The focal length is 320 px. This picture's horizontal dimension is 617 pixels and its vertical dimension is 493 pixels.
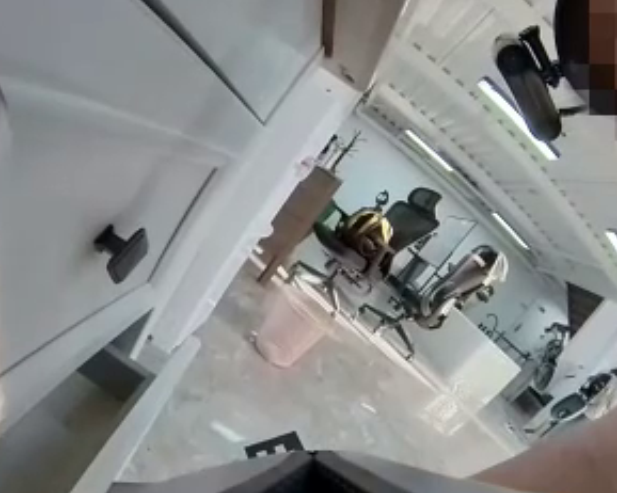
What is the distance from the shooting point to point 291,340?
1317 mm

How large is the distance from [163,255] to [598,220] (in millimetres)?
6090

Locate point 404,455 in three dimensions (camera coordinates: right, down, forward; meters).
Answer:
(0.471, 1.003, 1.324)

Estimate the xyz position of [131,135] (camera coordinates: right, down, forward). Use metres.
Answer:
(-0.076, -0.050, 0.130)

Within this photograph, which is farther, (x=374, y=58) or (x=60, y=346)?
(x=374, y=58)

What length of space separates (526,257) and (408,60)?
4559 millimetres

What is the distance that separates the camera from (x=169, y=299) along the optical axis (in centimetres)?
87.4

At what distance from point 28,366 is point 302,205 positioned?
6.041ft

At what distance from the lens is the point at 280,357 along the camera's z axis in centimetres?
131.9

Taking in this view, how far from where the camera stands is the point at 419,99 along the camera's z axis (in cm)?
533.7

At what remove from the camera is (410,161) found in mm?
6063

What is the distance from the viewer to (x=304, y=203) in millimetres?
1948

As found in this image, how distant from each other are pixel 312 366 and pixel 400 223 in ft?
5.473

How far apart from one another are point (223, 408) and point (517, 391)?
21.858ft

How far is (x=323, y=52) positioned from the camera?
30.1 cm

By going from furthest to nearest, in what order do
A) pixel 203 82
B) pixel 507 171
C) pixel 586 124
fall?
pixel 507 171, pixel 586 124, pixel 203 82

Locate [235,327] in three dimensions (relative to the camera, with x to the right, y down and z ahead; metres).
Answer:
(-0.318, 0.348, 1.355)

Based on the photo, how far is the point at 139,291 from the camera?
0.268 m

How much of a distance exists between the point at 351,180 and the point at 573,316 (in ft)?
19.122

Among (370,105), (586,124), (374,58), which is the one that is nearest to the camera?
(374,58)

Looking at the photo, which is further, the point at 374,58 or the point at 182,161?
the point at 374,58

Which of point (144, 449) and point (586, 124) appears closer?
point (144, 449)

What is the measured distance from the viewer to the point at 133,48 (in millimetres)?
97
